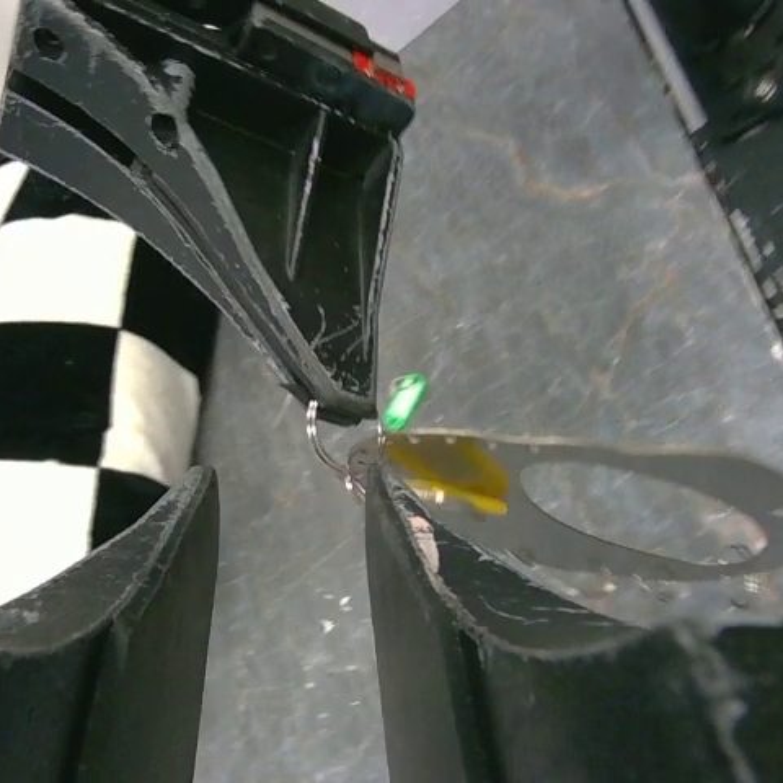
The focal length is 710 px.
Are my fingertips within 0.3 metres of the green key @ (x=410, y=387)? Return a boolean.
false
